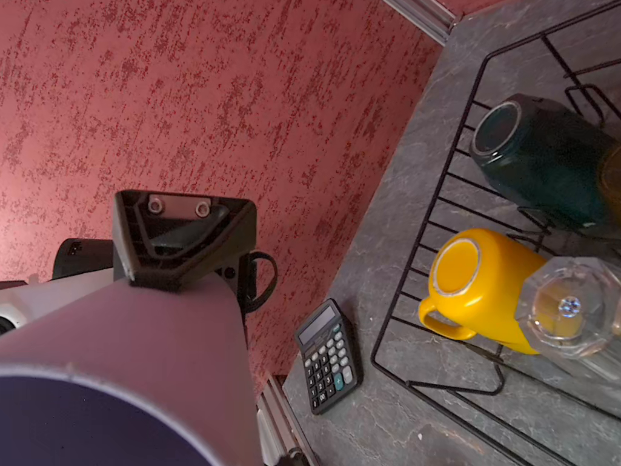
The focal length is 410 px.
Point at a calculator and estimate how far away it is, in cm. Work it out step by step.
Location: (326, 342)
Edges: (318, 308), (338, 399)
Size in pixels = √((338 - 318)² + (399 - 308)²) = 93 px
Real size ≈ 14.7 cm
Distance = focal length · real size / size in pixels = 410 · 14.7 / 93 = 64.8 cm
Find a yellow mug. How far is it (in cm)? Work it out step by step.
Location: (483, 266)
Edges: (476, 334), (497, 233)
Size in pixels = √((497 - 476)² + (334 - 233)²) = 103 px
Real size ≈ 8.2 cm
Distance = focal length · real size / size in pixels = 410 · 8.2 / 103 = 32.6 cm
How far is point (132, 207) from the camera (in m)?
0.177
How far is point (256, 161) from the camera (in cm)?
76.4
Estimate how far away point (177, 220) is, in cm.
18.5
